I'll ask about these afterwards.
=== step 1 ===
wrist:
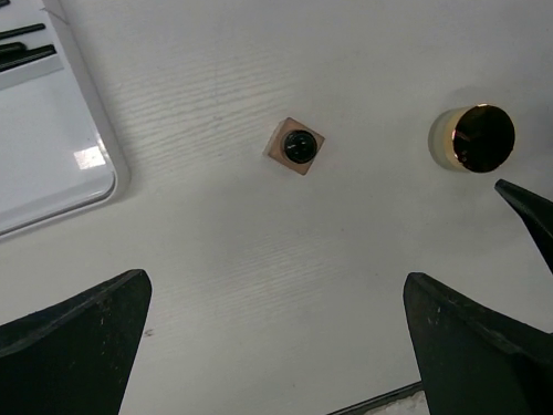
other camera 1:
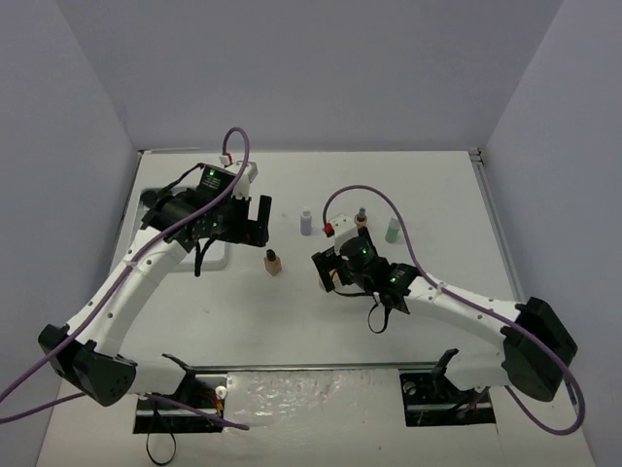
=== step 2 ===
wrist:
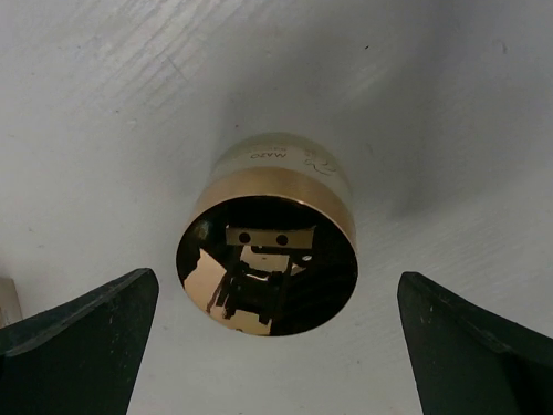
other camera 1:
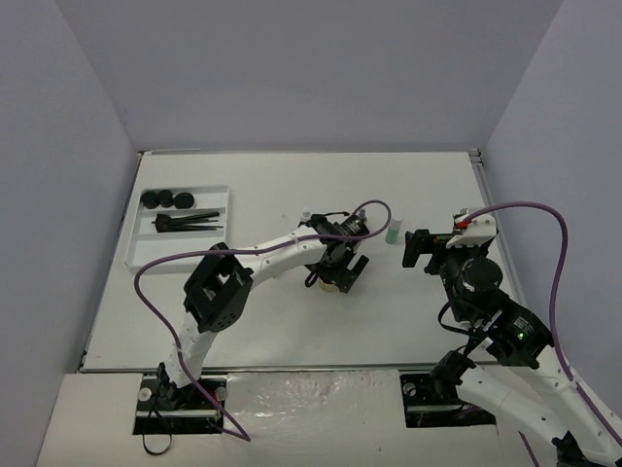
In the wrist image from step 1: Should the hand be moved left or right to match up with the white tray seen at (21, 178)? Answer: Left.
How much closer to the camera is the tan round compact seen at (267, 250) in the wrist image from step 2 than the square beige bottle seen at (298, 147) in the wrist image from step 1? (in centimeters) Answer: 14.7 cm.
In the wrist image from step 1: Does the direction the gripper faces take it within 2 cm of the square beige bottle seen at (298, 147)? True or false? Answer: False.
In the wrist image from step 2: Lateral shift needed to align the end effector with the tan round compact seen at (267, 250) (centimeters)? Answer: Left 0.2 cm.
